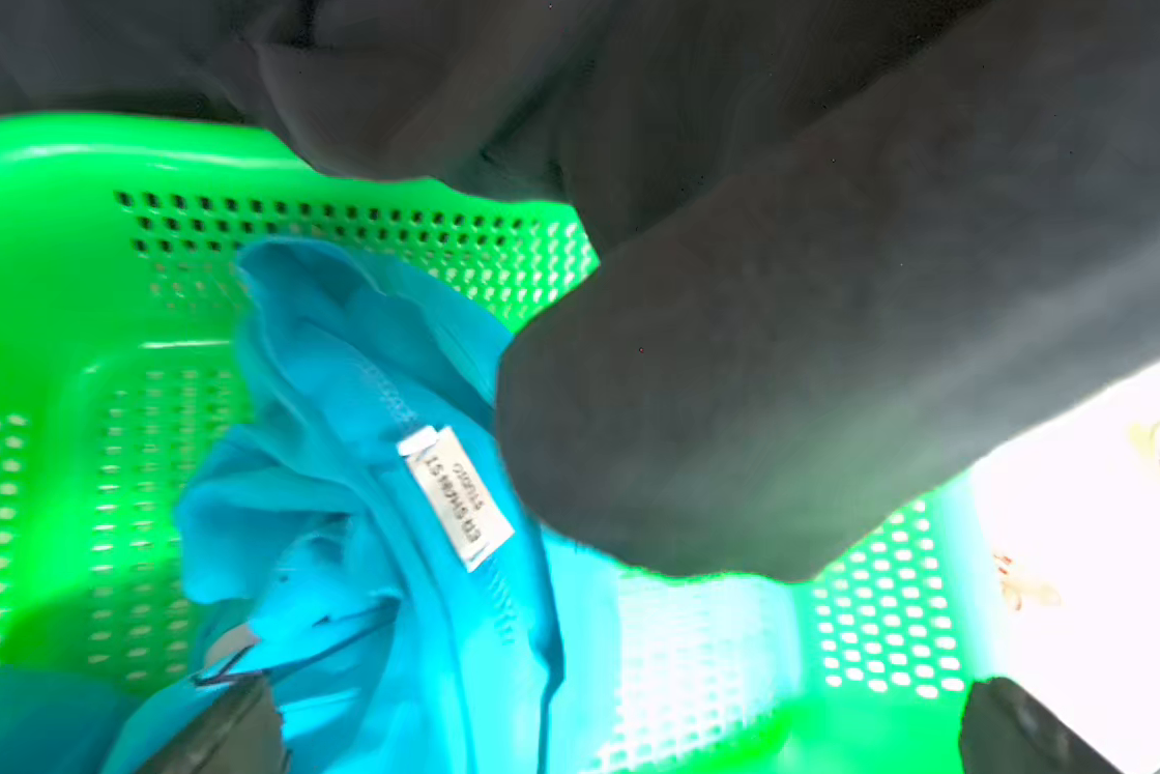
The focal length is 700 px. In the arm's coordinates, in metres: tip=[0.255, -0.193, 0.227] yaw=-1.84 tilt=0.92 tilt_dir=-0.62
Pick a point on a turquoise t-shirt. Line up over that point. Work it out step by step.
Turquoise t-shirt: at (392, 571)
Spot straight below the gripper: (461, 670)
Offset right in the image ≈ -0.018 m
Offset up in the image ≈ 0.022 m
Image right, in the arm's axes = (cos(yaw), sin(yaw)) = (cos(-1.84), sin(-1.84)) = (-0.266, -0.964)
Image up, in the arm's axes = (-sin(yaw), cos(yaw)) = (0.964, -0.266)
Move = offset right * image right + offset up * image up = -0.018 * (-0.266, -0.964) + 0.022 * (0.964, -0.266) = (0.026, 0.011) m
New position = tip + move = (0.255, -0.193) + (0.026, 0.011) = (0.281, -0.182) m
Length of the move = sqrt(0.026^2 + 0.011^2) = 0.028 m
Lined up before moving (within 0.02 m)? 0.028 >= 0.02, so no
